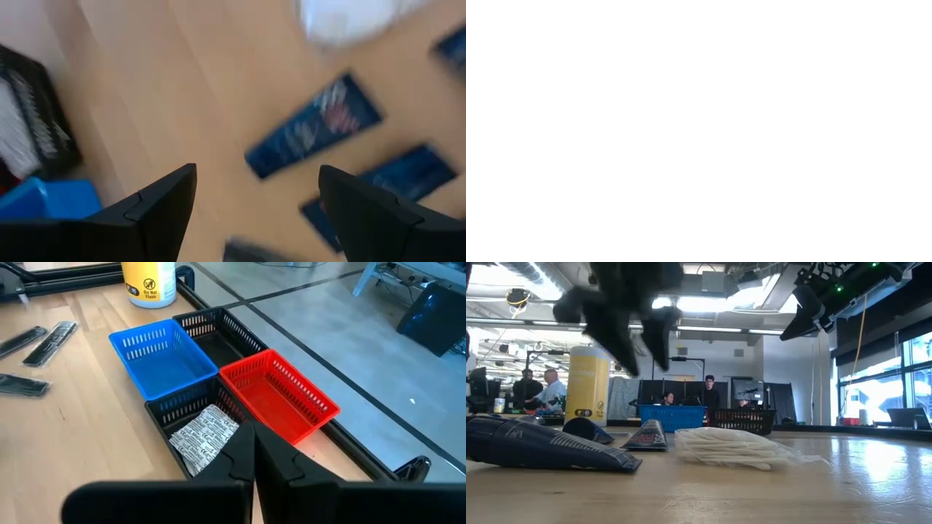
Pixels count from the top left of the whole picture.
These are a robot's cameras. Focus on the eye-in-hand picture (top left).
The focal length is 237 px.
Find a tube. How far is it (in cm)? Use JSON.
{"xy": [314, 134], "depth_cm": 17.5}
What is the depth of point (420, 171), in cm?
14.9
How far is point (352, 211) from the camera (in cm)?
8.0
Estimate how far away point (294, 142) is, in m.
0.177
